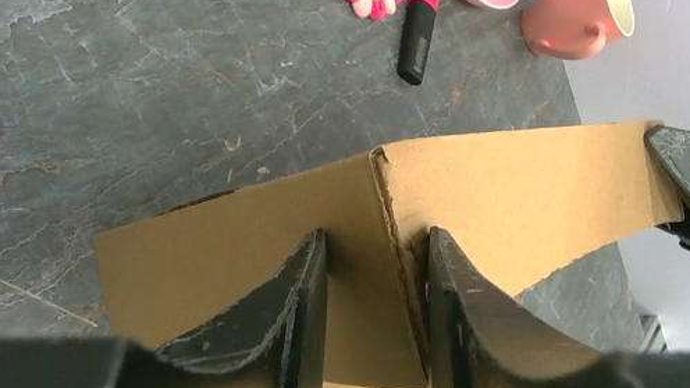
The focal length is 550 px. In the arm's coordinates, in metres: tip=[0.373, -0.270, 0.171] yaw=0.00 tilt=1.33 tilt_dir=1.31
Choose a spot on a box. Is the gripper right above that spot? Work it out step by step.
Box: at (530, 199)
Going straight down, the gripper lands at: (378, 240)
Error right in the picture ≈ 0.060 m
Error up in the picture ≈ 0.021 m
Picture right, in the arm's axes = (cos(yaw), sin(yaw)) = (cos(0.00), sin(0.00)) = (1.000, 0.000)
Picture up, in the arm's axes = (-sin(yaw), cos(yaw)) = (0.000, 1.000)
Move = error right · picture right + error up · picture up = 0.060 · (1.000, 0.000) + 0.021 · (0.000, 1.000) = (0.060, 0.021) m
Goal = tip + move = (0.373, -0.270) + (0.060, 0.021) = (0.433, -0.249) m
Length of the move = √(0.060² + 0.021²) = 0.064 m
Lined up (within 0.02 m)? 0.064 ≥ 0.02, so no
